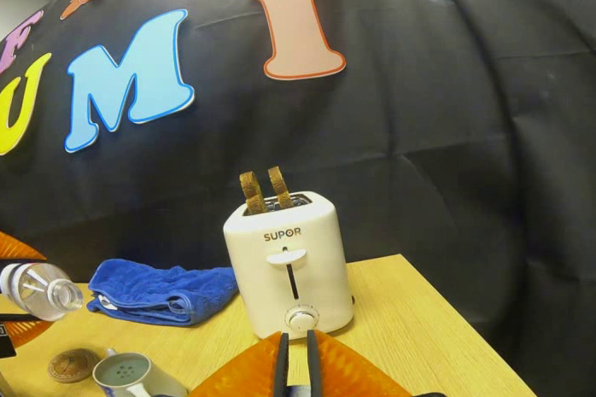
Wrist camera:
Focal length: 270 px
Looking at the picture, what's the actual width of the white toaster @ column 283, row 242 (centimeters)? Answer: Approximately 11.4 cm.
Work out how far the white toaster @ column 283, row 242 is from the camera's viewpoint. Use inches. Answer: 9.9 in.
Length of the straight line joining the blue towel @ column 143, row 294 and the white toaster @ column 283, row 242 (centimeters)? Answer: 32.8 cm or so.
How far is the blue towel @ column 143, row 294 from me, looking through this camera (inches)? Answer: Estimated at 16.2 in.
